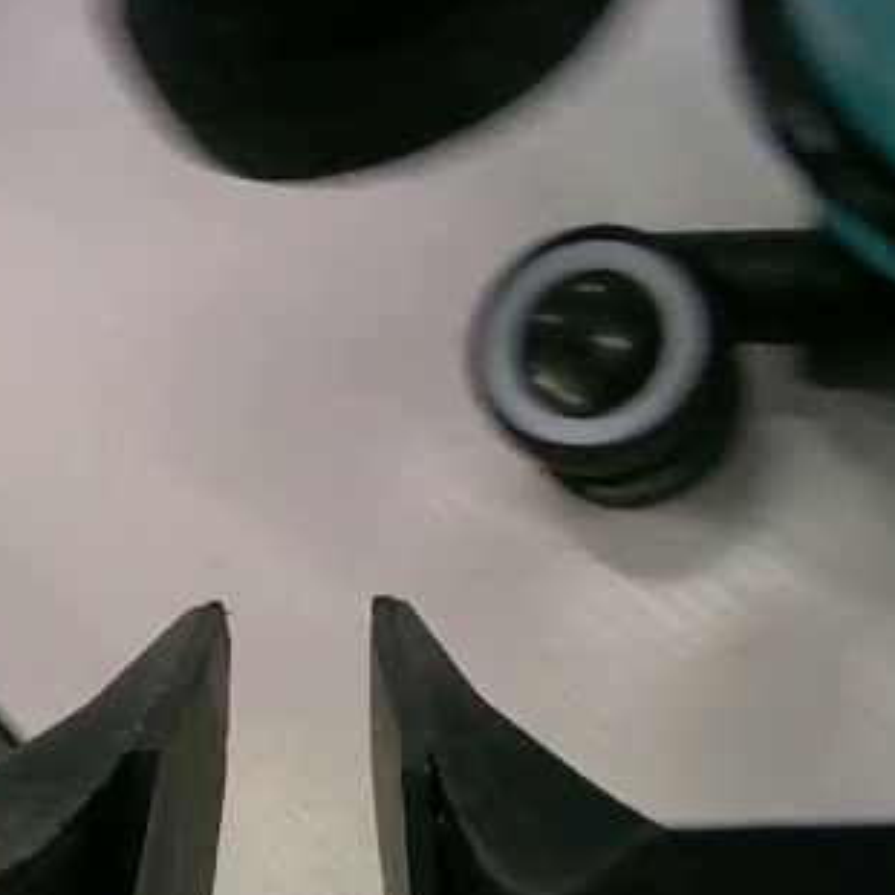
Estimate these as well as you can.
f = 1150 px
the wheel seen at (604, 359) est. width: 66 mm.
